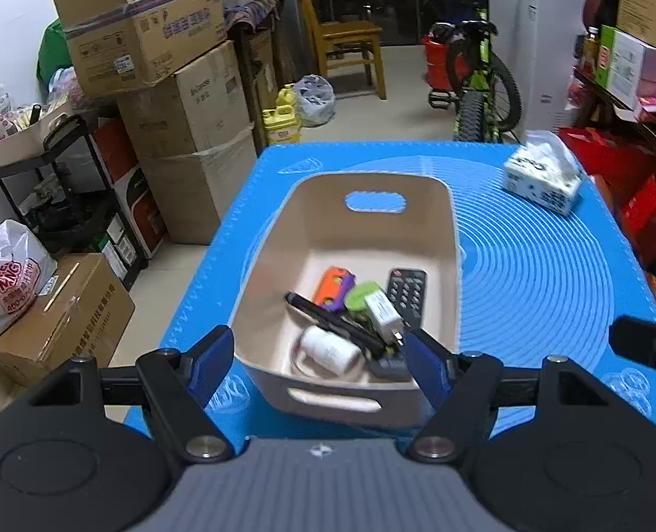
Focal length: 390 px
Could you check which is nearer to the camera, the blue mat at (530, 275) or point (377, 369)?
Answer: Point (377, 369).
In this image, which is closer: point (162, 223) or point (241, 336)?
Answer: Point (241, 336).
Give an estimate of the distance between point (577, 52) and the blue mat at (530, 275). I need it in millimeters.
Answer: Approximately 1258 millimetres.
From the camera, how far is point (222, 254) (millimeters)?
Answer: Approximately 594 millimetres.
